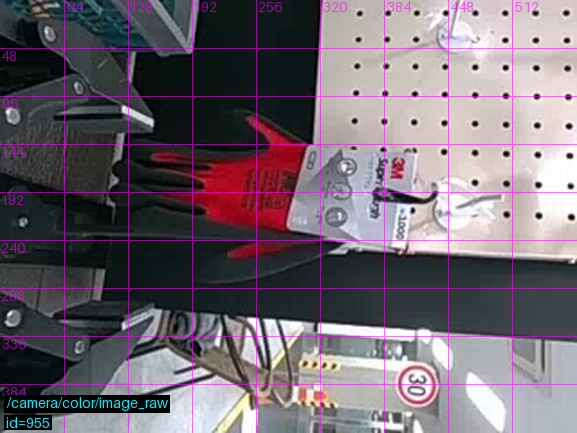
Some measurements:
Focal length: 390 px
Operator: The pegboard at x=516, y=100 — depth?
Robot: 14.1 inches
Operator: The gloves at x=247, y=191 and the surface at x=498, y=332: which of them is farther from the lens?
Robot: The surface at x=498, y=332
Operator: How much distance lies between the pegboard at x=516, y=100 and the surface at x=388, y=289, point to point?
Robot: 9.0 inches
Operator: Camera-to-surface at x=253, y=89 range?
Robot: 18.8 inches
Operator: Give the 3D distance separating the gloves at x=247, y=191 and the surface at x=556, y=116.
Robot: 11.8 inches
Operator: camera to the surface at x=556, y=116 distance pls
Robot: 13.8 inches
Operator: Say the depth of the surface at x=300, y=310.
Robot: 17.2 inches
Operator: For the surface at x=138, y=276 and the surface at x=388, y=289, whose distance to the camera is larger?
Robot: The surface at x=138, y=276
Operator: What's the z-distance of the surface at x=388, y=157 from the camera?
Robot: 11.5 inches
